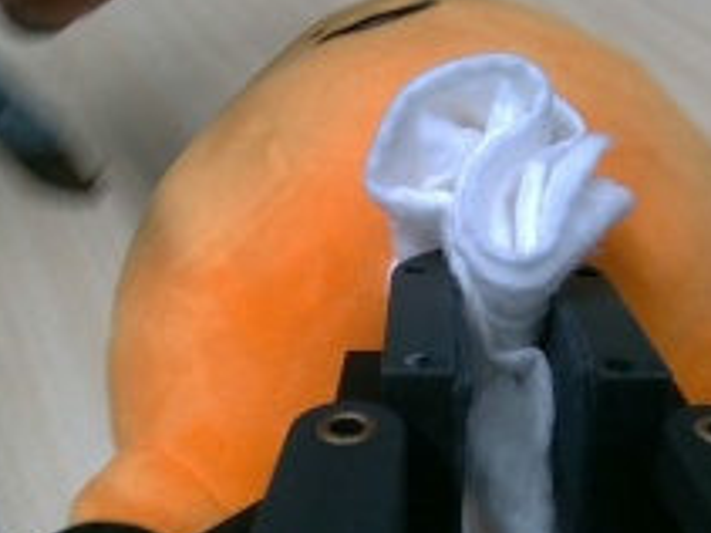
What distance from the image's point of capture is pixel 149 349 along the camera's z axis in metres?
0.12

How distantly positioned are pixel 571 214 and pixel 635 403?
0.03 m

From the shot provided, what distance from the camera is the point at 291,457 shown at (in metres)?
0.06

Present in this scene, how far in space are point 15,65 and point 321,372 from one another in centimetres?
32.6

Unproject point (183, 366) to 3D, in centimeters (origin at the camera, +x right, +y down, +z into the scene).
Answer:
(-2.5, 1.5, 11.2)

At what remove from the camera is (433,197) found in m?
0.10

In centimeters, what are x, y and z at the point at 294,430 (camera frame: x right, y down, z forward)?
(-0.5, 1.5, 6.8)

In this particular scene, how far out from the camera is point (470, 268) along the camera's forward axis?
0.299ft

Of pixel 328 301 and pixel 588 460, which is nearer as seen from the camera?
pixel 588 460

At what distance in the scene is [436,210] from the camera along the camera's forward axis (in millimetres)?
97

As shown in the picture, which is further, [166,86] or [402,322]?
[166,86]

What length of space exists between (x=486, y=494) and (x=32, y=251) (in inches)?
9.32

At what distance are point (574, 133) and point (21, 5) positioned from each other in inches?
6.39

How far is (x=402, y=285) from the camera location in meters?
0.09

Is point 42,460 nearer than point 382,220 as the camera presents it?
No

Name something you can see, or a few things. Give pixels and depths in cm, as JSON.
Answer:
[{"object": "white wipe", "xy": [500, 200], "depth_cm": 9.4}, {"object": "orange plush toy", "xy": [284, 271], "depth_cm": 11.0}]

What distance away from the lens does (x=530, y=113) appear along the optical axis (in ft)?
0.33

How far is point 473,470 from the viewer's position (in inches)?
3.39
